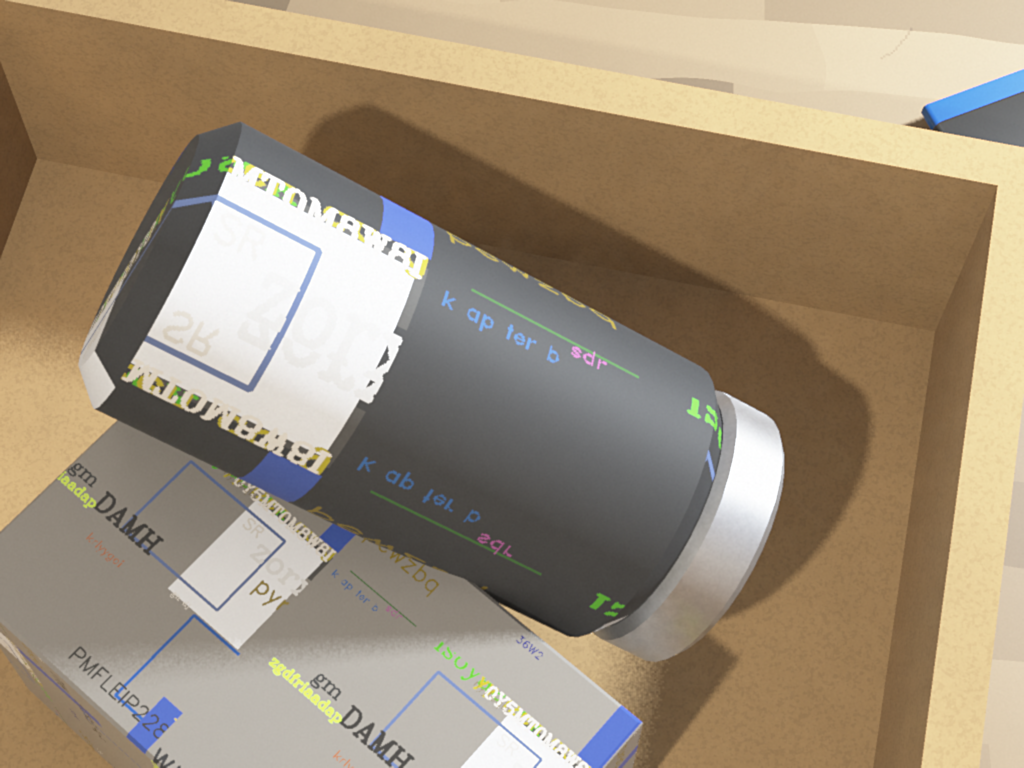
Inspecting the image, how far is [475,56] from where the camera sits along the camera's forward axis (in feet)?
1.545

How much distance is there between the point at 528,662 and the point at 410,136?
14.7 cm

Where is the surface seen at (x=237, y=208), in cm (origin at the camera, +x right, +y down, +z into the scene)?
(-5.0, -3.2, 37.6)

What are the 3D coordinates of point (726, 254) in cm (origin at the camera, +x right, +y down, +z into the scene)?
(5.3, -3.2, 51.0)

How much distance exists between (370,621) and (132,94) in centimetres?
16.5

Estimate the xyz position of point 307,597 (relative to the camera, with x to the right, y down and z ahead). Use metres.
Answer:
(-0.041, 0.042, 0.409)

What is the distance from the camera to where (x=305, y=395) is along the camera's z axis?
14.99 inches

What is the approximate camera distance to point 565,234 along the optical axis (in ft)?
1.701

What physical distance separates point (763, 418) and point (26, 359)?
0.645 feet

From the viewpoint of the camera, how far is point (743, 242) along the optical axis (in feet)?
1.651

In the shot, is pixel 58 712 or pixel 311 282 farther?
pixel 58 712

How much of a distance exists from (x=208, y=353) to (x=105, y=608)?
0.064 metres

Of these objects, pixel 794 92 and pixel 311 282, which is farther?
pixel 794 92

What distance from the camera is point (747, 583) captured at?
0.493m

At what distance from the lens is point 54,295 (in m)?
0.525

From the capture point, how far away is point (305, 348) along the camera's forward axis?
1.241 ft

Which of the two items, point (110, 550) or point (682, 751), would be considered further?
point (682, 751)

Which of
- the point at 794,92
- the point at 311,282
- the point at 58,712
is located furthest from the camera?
the point at 794,92

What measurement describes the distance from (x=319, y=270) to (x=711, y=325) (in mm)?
167

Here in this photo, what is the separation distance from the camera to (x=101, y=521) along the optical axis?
416 millimetres

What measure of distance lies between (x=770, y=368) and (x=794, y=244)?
3.5 cm

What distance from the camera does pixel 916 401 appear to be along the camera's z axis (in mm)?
514

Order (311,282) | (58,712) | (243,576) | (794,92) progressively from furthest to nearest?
(794,92)
(58,712)
(243,576)
(311,282)
